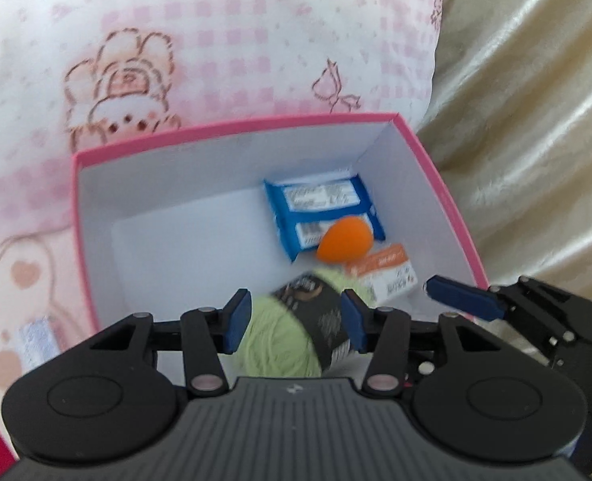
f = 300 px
viewer distance to point 196,5	7 inches
deeper object, point 386,144 vs point 506,430	Point 386,144
farther object (point 87,239 | point 347,262)	Point 347,262
point 281,185 distance from viewpoint	12 inches
point 245,52 camera distance	9 inches
point 281,185 to point 87,239 straight line	7 inches
